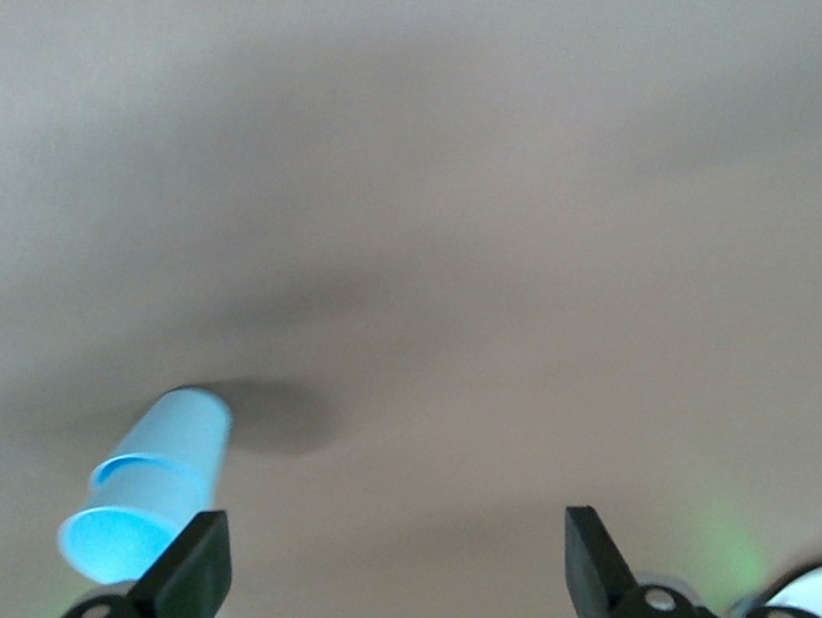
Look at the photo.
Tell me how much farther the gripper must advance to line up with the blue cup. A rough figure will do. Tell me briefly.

The approach depth from the fingertips to the blue cup is about 17 cm.

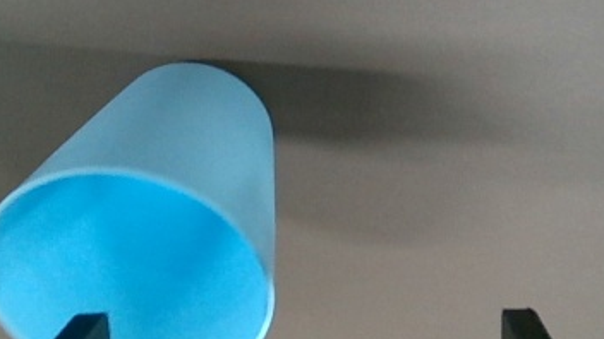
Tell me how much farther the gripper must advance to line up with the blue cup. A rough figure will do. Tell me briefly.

The approach depth from the fingertips to the blue cup is about 6 cm.

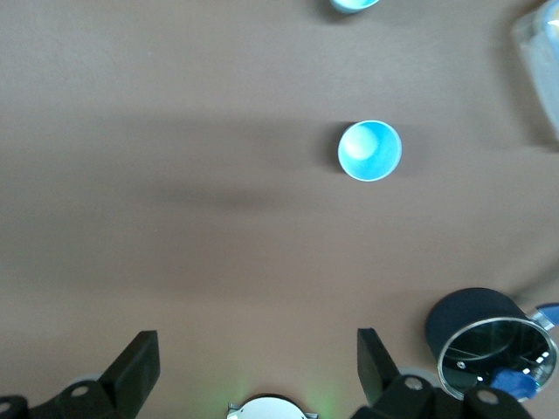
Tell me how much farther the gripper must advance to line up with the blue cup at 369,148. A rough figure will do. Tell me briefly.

The approach depth from the fingertips to the blue cup at 369,148 is about 33 cm.

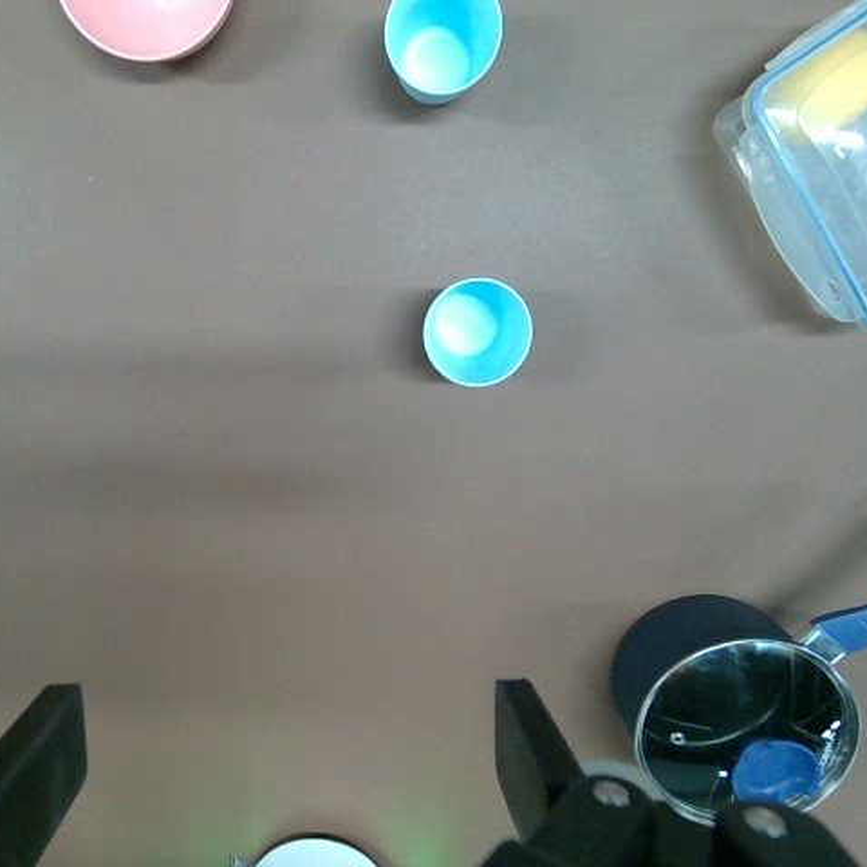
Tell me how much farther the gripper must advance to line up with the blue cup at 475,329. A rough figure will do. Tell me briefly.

The approach depth from the fingertips to the blue cup at 475,329 is about 41 cm.

